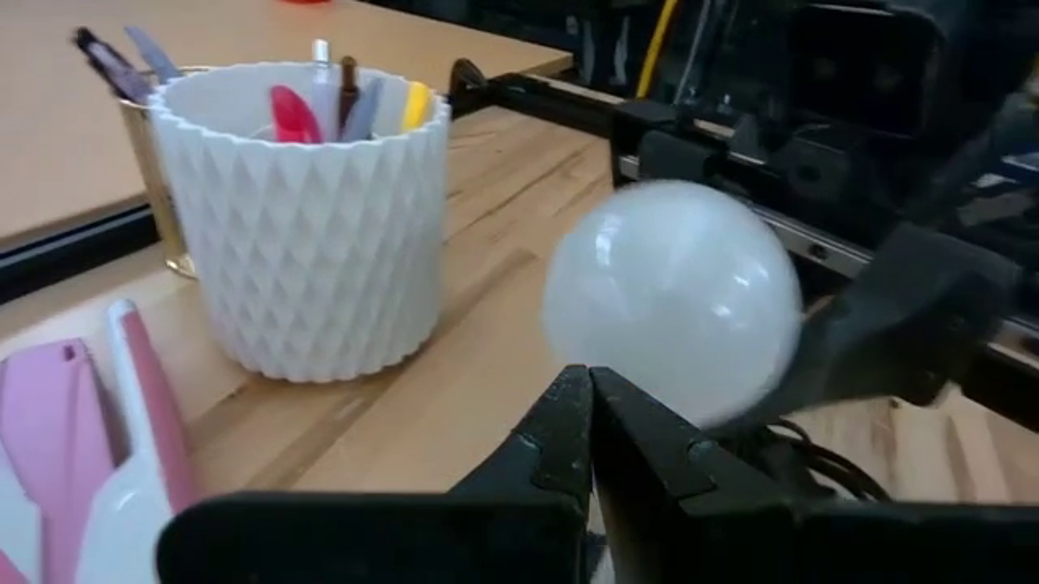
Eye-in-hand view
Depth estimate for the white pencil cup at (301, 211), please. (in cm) 19.6 cm
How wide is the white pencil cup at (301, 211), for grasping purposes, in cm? 11.0 cm
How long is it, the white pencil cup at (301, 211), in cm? 15.4 cm
